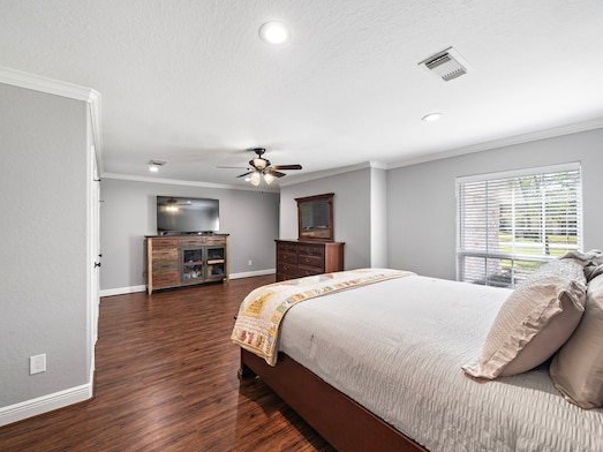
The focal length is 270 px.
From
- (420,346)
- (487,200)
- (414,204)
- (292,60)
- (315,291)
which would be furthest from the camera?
(414,204)

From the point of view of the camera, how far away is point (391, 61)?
1762 millimetres

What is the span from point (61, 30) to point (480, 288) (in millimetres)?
3551

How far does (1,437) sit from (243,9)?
2949 millimetres

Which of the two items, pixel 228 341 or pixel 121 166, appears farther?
pixel 121 166

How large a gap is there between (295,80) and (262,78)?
0.24 meters

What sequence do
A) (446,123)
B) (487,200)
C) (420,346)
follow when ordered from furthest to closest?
(487,200) → (446,123) → (420,346)

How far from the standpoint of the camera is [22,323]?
1904 mm

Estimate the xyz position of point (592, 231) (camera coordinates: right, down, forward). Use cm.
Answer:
(298, 5, 279)

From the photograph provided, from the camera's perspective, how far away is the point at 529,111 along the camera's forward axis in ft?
8.34

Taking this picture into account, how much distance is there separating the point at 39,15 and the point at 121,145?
7.90ft

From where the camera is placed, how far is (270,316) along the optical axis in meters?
2.07

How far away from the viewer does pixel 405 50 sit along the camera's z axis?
64.7 inches

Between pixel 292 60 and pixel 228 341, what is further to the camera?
pixel 228 341

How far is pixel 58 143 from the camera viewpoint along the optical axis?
2.02 metres

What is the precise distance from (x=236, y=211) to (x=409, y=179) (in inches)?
171

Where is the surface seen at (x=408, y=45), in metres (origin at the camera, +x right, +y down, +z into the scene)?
(0.64, -1.07, 1.60)

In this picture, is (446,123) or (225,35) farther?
(446,123)

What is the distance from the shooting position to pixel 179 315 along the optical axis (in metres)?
4.12

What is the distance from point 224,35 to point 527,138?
11.5 feet

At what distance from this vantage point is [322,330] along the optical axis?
1.72 meters

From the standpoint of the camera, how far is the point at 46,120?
78.1 inches

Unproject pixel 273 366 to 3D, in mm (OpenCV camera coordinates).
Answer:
(-206, 1046, 2038)
